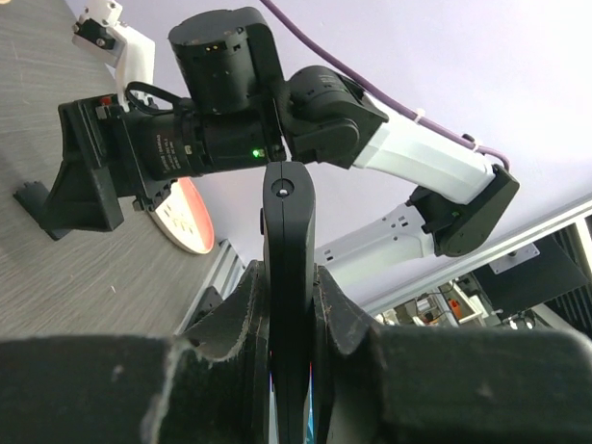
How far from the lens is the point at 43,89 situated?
0.469 meters

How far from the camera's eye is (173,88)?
72.8cm

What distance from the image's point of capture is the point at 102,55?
288mm

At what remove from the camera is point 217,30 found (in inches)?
9.77

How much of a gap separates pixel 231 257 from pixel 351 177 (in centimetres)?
30.5

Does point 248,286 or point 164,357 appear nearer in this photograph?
point 164,357

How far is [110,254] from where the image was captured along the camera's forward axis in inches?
17.10

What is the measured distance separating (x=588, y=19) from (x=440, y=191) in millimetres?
581

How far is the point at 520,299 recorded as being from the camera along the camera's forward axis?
0.915 meters

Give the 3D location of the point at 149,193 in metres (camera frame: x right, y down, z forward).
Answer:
(-0.123, -0.024, 0.319)

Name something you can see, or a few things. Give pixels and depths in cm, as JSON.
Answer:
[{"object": "remote", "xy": [287, 242], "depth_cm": 9.1}]

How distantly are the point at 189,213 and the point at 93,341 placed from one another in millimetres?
678

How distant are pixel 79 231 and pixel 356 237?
1.062 ft

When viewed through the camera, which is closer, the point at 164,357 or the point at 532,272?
the point at 164,357

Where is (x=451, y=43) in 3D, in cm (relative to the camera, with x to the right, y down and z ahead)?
(29.4, -33.6, 70.6)

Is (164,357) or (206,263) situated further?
(206,263)

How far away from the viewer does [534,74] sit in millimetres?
721

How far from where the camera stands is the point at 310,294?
0.099m
